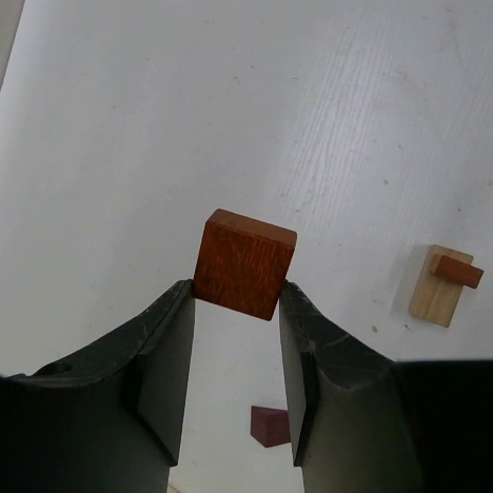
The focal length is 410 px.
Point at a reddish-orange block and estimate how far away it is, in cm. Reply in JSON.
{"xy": [244, 251], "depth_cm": 13.2}
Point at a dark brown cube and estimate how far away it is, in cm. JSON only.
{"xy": [271, 430], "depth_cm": 37.2}
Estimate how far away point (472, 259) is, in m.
0.31
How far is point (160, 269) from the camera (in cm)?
42.2
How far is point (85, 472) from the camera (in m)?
0.06
